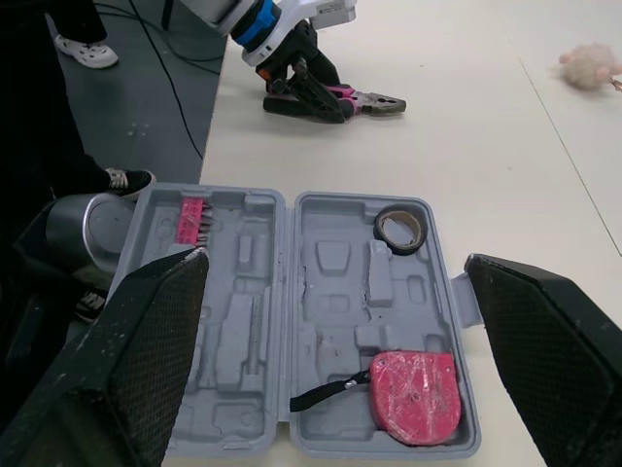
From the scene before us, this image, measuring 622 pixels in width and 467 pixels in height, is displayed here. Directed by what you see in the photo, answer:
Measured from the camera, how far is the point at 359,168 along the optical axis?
1.222ft

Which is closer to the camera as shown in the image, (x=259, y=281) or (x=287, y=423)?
(x=287, y=423)

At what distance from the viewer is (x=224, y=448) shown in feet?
0.706

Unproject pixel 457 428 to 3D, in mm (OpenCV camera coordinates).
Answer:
(95, 124, 246)

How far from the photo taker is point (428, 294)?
29.9 centimetres

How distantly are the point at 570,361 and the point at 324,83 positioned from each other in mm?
384

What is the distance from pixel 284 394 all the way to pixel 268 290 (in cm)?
7.3

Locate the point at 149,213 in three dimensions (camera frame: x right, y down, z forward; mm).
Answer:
(-132, -20, 306)

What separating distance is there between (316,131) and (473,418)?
0.291m

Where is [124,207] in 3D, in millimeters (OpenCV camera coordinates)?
(-197, -33, 398)

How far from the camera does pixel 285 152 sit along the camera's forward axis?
1.234 ft

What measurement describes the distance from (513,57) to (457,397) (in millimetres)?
478

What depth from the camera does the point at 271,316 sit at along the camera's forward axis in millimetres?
260

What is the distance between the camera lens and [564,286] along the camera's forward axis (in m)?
0.071

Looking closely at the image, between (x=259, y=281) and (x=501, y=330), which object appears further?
(x=259, y=281)

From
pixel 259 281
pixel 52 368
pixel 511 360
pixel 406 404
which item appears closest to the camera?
pixel 52 368

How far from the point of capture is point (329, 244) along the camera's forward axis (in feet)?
1.028

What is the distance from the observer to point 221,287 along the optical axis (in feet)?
0.942

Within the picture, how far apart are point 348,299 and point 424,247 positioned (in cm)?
7.8

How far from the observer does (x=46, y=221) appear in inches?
13.92

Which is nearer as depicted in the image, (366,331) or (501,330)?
(501,330)

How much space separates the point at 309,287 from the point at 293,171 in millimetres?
124

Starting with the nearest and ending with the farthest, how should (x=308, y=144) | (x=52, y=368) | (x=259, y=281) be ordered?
(x=52, y=368), (x=259, y=281), (x=308, y=144)
